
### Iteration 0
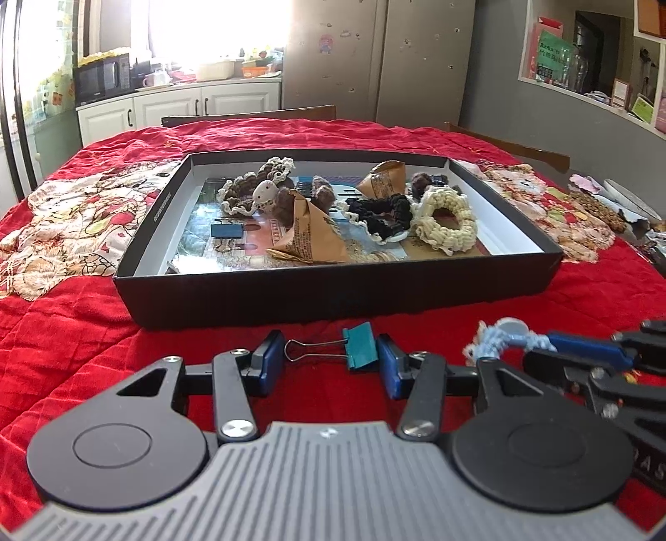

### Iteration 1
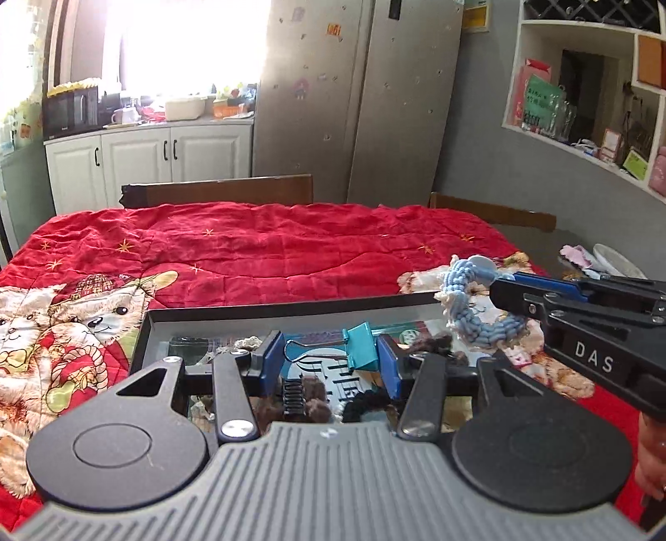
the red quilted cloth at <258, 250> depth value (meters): 0.43
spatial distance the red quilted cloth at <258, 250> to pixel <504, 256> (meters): 0.43
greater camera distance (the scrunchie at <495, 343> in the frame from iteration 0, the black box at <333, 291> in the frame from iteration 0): black box
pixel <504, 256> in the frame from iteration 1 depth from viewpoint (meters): 0.51
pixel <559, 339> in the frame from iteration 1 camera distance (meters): 0.11
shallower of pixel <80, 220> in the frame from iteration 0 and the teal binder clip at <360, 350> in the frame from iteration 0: teal binder clip at <360, 350> in the frame from iteration 0
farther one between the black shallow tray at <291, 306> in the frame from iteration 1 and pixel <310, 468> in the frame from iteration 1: black shallow tray at <291, 306> in the frame from iteration 1
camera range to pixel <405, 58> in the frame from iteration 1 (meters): 1.16
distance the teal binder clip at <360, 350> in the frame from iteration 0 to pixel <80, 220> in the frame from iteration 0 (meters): 0.34
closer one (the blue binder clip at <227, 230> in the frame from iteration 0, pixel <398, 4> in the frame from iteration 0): blue binder clip at <227, 230> in the frame from iteration 0
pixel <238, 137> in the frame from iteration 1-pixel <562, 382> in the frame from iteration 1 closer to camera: pixel <562, 382> in the frame from iteration 1
